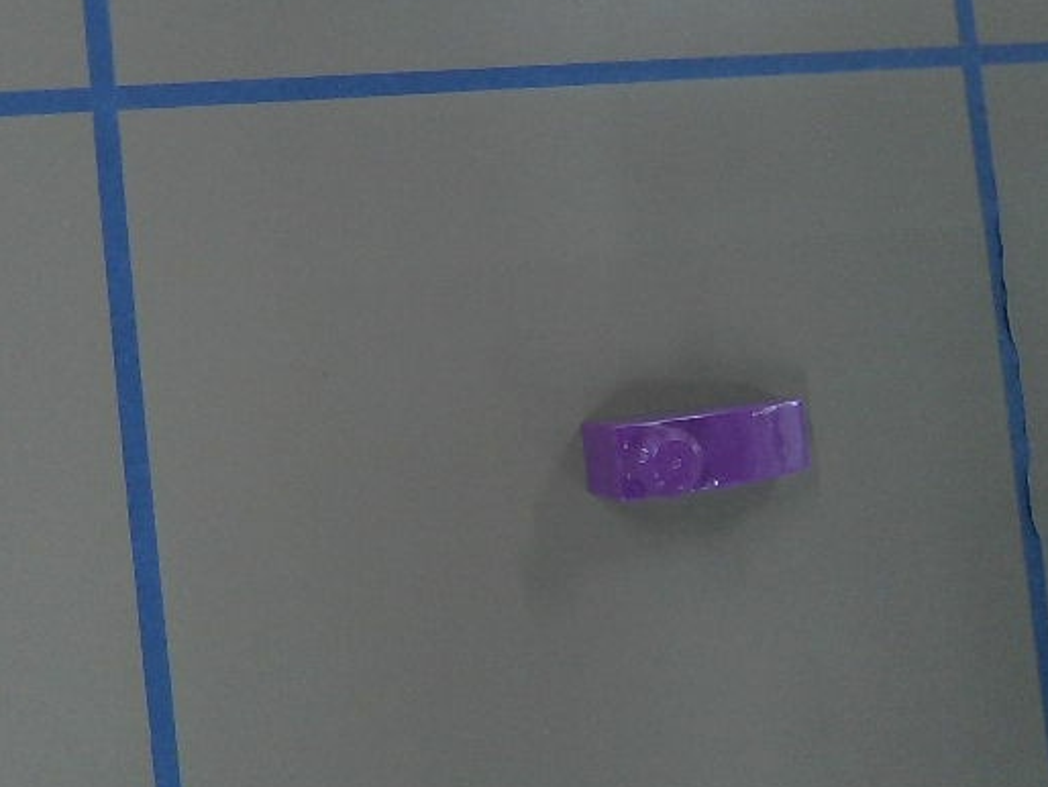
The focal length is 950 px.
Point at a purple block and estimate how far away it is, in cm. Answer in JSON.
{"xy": [739, 445], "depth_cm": 38.1}
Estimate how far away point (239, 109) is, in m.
0.392
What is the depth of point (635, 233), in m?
0.418
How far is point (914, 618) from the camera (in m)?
0.431
